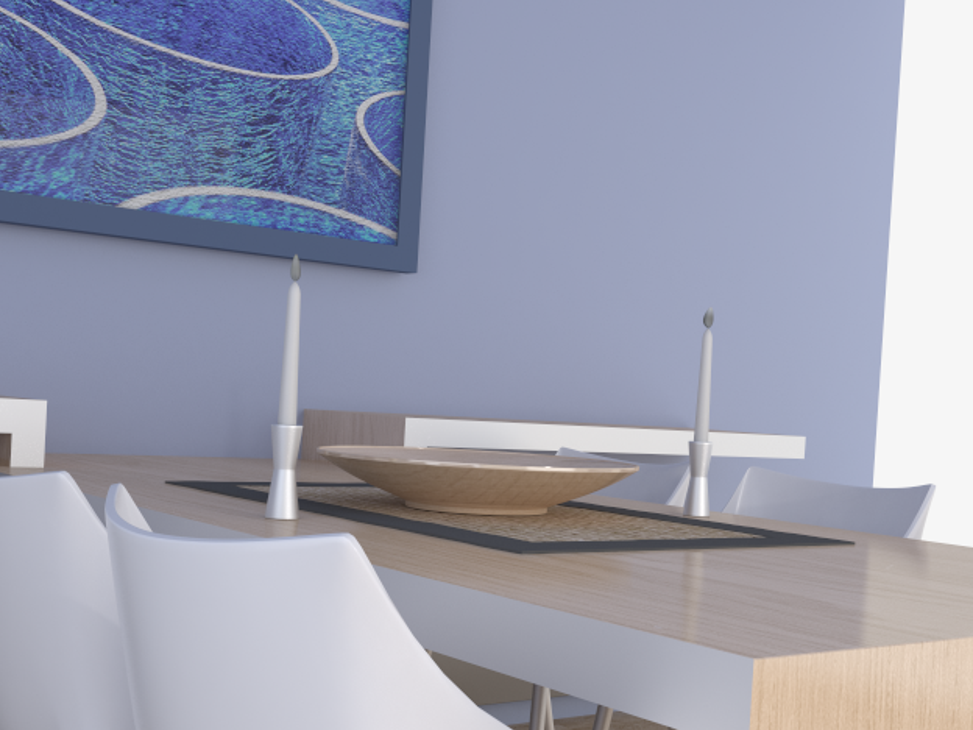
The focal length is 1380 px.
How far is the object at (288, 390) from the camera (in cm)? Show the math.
Opposite edges: (297, 255), (282, 519)
Actual size ≈ 34.7 cm
Size in the image = √((297 − 282)² + (519 − 255)²) = 264 px
Depth = focal length × actual size / size in the image = 1380 × 34.7 / 264 = 181.4 cm
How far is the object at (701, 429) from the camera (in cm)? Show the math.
Opposite edges: (708, 309), (696, 517)
Actual size ≈ 34.6 cm
Size in the image = √((708 − 696)² + (517 − 309)²) = 208 px
Depth = focal length × actual size / size in the image = 1380 × 34.6 / 208 = 229.6 cm
